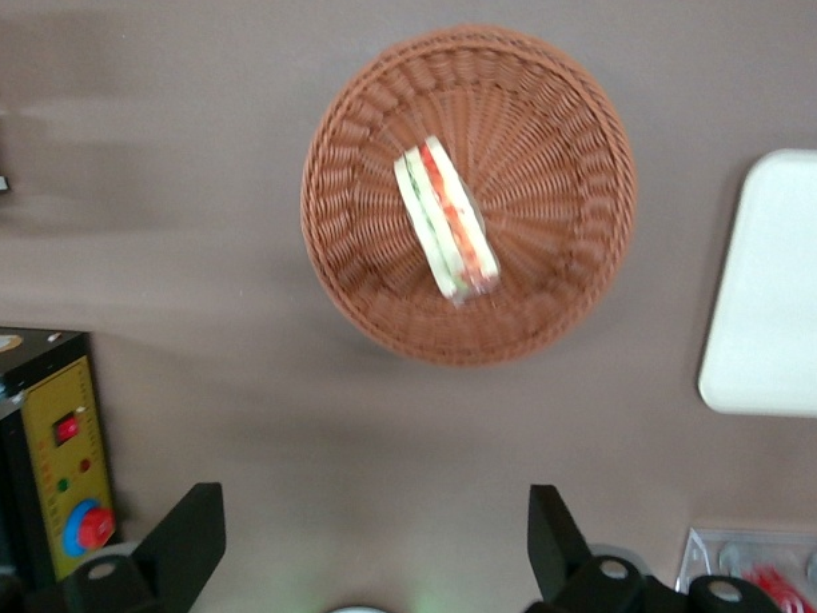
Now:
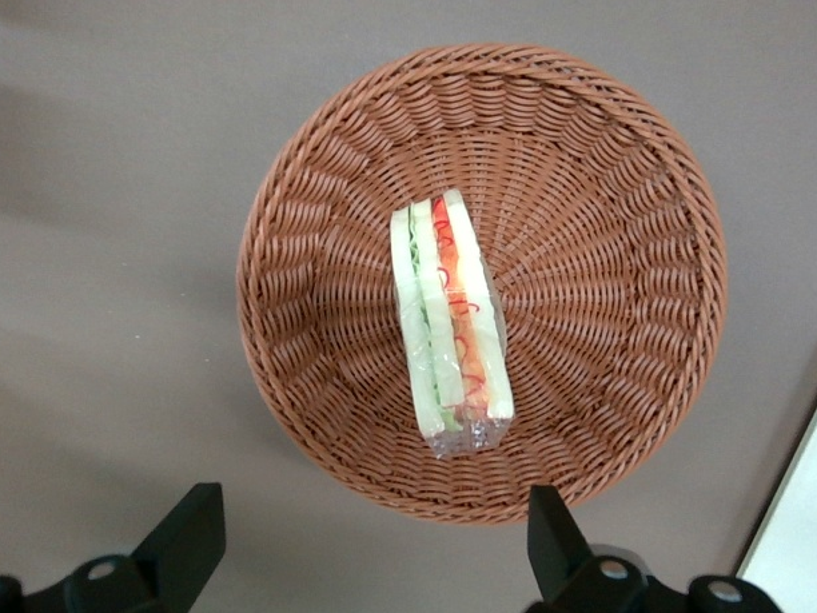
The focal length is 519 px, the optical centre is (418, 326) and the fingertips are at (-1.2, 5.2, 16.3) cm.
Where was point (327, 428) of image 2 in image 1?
[385, 321]
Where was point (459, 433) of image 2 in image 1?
[467, 290]
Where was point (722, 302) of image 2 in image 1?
[631, 169]
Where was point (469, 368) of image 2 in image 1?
[464, 249]
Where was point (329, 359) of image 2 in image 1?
[375, 276]
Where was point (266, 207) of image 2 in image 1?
[311, 179]
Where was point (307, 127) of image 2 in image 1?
[325, 119]
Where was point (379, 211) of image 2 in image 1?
[385, 164]
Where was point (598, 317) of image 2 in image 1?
[555, 201]
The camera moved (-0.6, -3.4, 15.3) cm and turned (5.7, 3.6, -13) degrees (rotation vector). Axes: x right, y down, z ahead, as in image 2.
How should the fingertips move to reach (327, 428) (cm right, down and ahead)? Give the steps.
Same point in image 1: (385, 321)
Lens distortion: small
With the camera's turn undone = (385, 321) rotated by (-5.7, -3.6, 13) degrees = (348, 361)
Disparity in y = 361 - 428 = -67 px
Pixels from centre = 361 - 326 = 35 px
Depth = (focal length · move down - pixels from centre · move ahead) / disparity = (519 · (-3.4) - 35 · 15.3) / (-67) = (-1764.6 - 535.5) / (-67) = -2300.1 / (-67) = 34.3 cm
Right of the camera = (x - centre x) · depth / focal length = (327 - 418) · 34.3 / 519 = -6.0 cm
Down from the camera = (y - centre y) · depth / focal length = (428 - 326) · 34.3 / 519 = 6.7 cm
From the fingertips = (right, down, depth) - fingertips = (-6.0, 6.7, 34.3) - (-1.2, 5.2, 16.3) = (-4.8, 1.5, 18.0) cm
Between the fingers? no
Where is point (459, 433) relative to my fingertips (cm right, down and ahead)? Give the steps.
Same point in image 1: (467, 290)
Lens distortion: small
With the camera's turn undone = (467, 290) rotated by (-5.7, -3.6, 13) degrees = (435, 350)
Disparity in y = 350 - 433 = -83 px
Pixels from centre = 350 - 326 = 24 px
Depth = (focal length · move down - pixels from centre · move ahead) / disparity = (519 · (-3.4) - 24 · 15.3) / (-83) = (-1764.6 - 367.2) / (-83) = -2131.8 / (-83) = 25.7 cm
Right of the camera = (x - centre x) · depth / focal length = (459 - 418) · 25.7 / 519 = 2.0 cm
Down from the camera = (y - centre y) · depth / focal length = (433 - 326) · 25.7 / 519 = 5.3 cm
From the fingertips = (right, down, depth) - fingertips = (2.0, 5.3, 25.7) - (-1.2, 5.2, 16.3) = (3.2, 0.1, 9.4) cm
Between the fingers? no
